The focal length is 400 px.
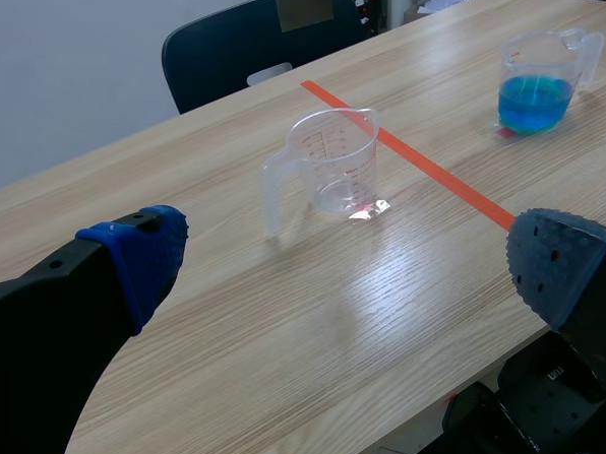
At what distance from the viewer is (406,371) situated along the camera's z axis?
0.301 metres

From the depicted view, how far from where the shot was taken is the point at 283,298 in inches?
14.63

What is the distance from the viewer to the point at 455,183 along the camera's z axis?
1.434 feet

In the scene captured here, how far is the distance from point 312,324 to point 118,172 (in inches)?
15.94

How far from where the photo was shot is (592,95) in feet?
1.668

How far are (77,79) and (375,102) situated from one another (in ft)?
2.788

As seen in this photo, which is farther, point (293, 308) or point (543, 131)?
point (543, 131)

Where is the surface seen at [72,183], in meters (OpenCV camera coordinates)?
(-0.339, -0.065, 0.591)

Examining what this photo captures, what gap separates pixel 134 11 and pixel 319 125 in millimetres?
1013

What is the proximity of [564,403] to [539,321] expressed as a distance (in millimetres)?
235

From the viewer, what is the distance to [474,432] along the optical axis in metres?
0.454

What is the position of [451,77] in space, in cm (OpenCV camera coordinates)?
(22.7, -22.8, 60.4)

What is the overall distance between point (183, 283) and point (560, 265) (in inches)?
14.60

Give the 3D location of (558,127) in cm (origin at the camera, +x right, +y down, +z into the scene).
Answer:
(30.8, -12.0, 47.3)

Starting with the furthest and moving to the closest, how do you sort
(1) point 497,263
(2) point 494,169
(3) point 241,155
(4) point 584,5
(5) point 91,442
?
(4) point 584,5
(3) point 241,155
(2) point 494,169
(1) point 497,263
(5) point 91,442

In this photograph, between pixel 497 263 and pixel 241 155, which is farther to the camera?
pixel 241 155

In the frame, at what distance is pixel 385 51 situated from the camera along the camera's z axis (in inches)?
28.21

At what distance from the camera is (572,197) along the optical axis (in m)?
0.393

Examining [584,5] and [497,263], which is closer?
[497,263]

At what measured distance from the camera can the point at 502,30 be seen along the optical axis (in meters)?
0.692

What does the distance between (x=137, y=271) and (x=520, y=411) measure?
51.7 cm

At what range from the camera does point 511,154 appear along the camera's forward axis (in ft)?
1.491

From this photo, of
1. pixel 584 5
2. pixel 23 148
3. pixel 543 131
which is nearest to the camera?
pixel 543 131
